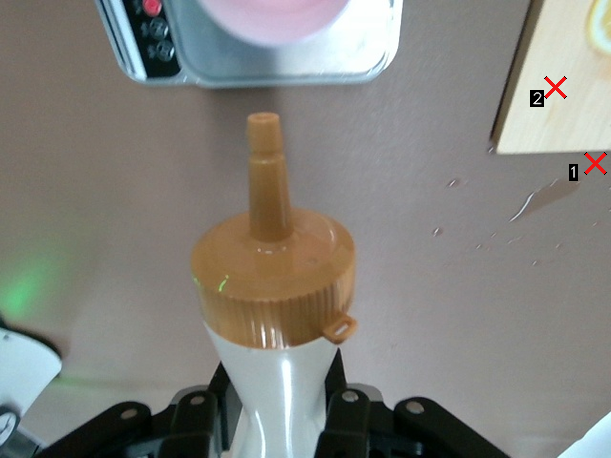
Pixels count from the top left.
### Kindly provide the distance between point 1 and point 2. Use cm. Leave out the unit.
11.0

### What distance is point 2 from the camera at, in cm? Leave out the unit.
27.9

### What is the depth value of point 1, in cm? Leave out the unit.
34.0

